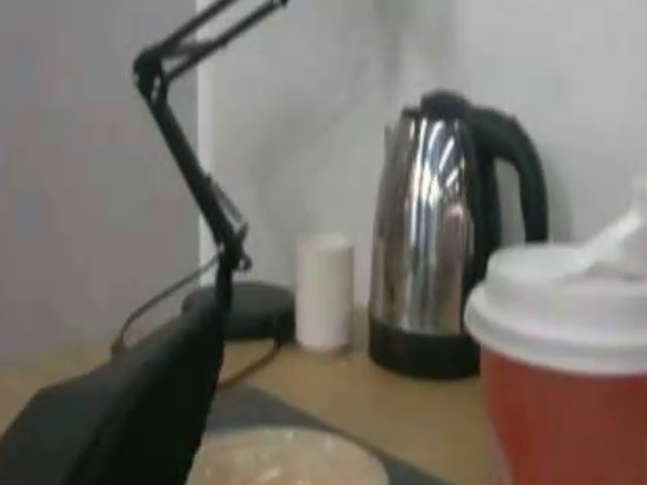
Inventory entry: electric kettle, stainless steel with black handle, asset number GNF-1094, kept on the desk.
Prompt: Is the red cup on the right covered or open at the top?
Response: Covered with a lid

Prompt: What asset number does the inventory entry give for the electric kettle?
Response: GNF-1094

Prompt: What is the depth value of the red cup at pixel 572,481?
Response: Roughly 23.8 centimetres

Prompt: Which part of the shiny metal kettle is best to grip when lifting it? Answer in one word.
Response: Handle

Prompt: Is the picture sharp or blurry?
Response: The picture is blurry, with soft edges and little fine detail.

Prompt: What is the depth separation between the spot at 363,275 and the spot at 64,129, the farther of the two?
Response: Roughly 20.7 centimetres

